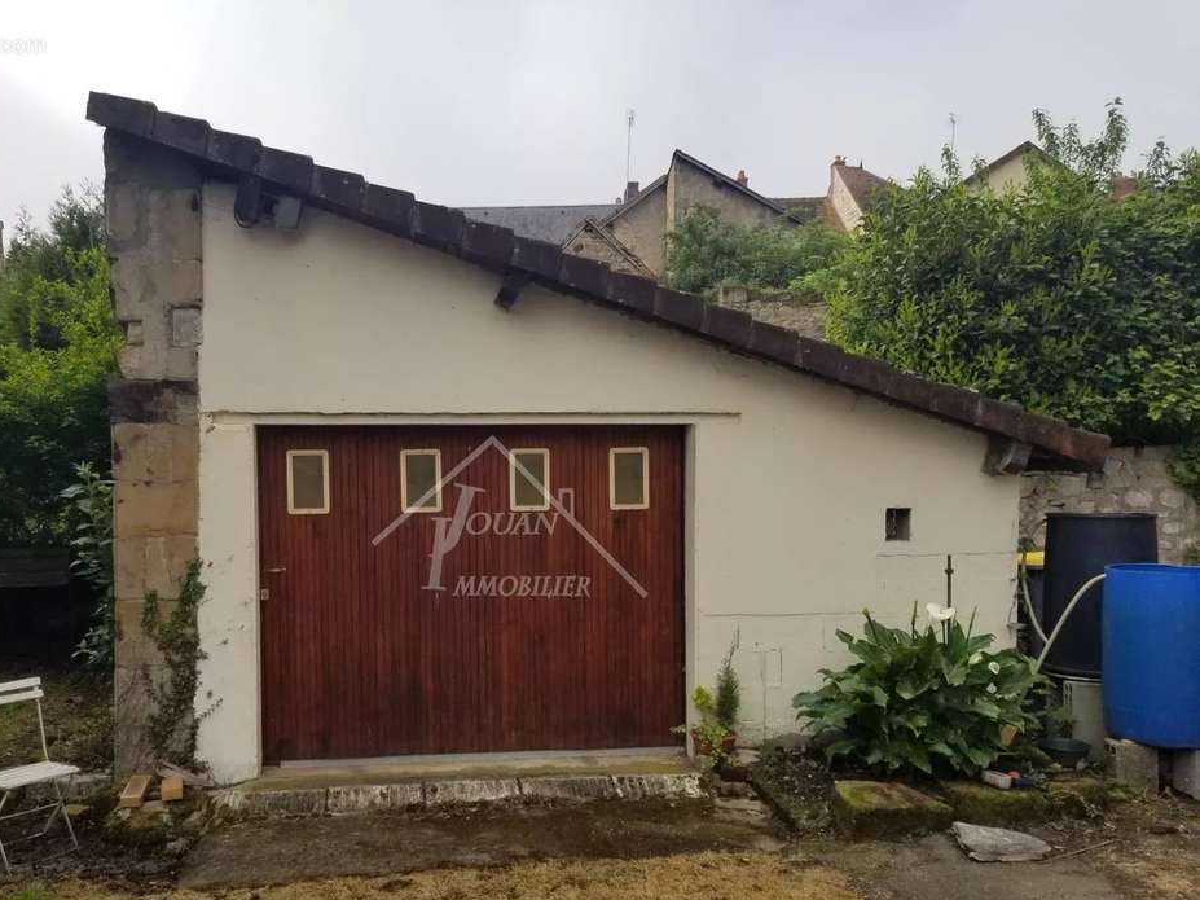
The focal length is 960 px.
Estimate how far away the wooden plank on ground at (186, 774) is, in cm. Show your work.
Endpoints: (156, 770), (215, 781)
True size ≈ 34.4 cm
Size in the image = √((215 - 156)² + (781 - 770)²) = 60 px
Depth = focal length · true size / size in the image = 960 · 34.4 / 60 = 550.4 cm
